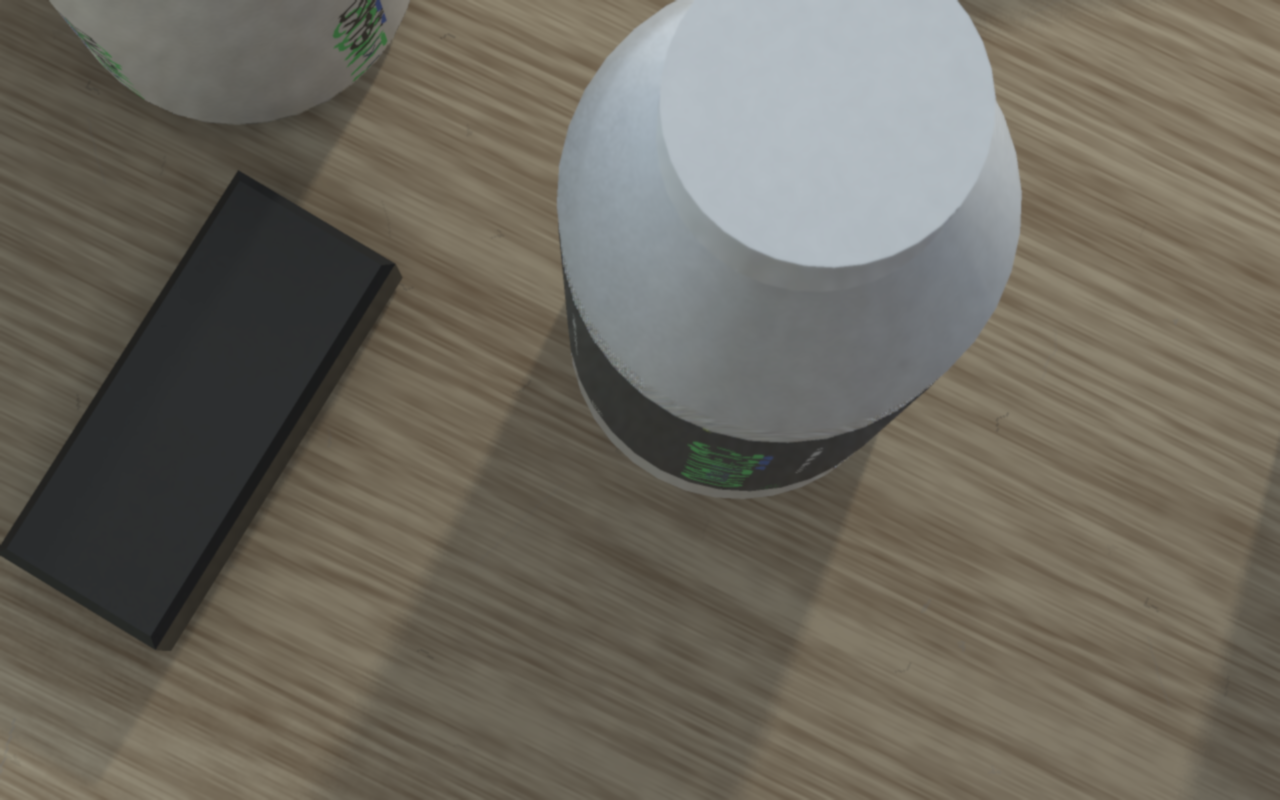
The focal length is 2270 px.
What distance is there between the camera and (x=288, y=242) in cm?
32.3

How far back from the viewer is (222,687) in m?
0.329

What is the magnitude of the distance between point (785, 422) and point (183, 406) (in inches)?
4.46

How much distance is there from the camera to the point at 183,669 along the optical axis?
0.330 m

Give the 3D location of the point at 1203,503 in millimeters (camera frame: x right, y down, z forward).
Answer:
(83, 15, 335)

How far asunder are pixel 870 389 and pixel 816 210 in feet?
0.128

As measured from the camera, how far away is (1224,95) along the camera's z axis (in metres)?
0.342

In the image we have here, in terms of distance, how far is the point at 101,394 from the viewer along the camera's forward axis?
0.320m

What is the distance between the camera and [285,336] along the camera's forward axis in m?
0.321

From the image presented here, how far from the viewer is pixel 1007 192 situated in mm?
238

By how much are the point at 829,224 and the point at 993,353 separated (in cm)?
14.1

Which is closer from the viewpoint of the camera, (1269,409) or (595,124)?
(595,124)

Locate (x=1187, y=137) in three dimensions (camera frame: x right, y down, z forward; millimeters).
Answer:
(82, -39, 342)

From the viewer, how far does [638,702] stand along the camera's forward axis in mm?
330

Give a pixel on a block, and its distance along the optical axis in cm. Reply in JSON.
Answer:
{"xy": [201, 413], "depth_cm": 32.0}

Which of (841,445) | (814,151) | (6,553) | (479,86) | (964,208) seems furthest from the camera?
(479,86)

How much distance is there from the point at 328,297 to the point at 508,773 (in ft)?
0.241

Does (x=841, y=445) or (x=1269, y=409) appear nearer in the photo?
(x=841, y=445)
